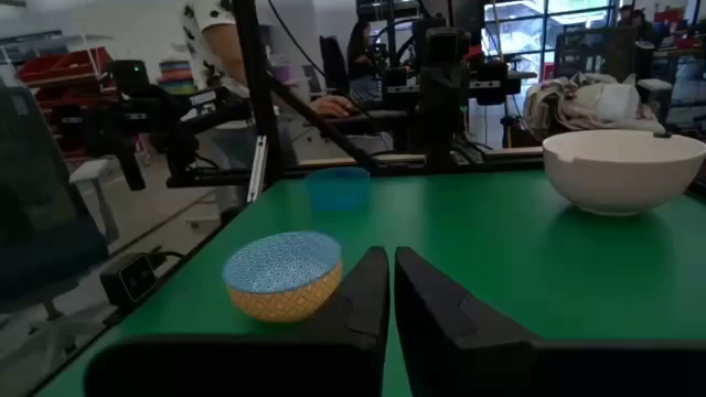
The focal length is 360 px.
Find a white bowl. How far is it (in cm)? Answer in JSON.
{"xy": [619, 170], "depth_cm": 42.3}
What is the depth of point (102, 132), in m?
0.73
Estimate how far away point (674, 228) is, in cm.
43.9
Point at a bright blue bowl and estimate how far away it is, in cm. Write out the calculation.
Pixel: (337, 186)
Edges: (306, 188), (368, 188)
Apparent size = 368 - 306 = 62 px
Physical size ≈ 11.1 cm
Depth = focal length · physical size / apparent size = 360 · 11.1 / 62 = 64.5 cm
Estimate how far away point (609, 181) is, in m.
0.43
